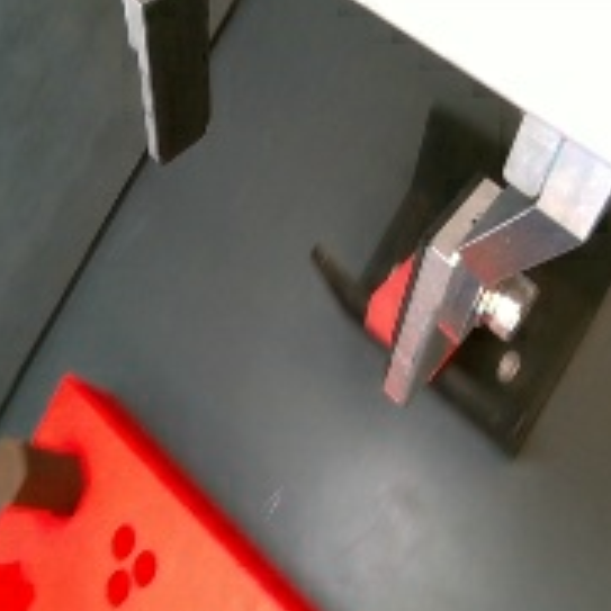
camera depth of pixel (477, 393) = 10.1 inches
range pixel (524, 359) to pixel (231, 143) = 9.6 inches
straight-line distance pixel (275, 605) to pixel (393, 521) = 3.2 inches
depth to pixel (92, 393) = 14.3 inches
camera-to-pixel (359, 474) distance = 12.8 inches
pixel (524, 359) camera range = 12.0 inches
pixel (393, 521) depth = 12.3 inches
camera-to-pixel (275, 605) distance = 10.7 inches
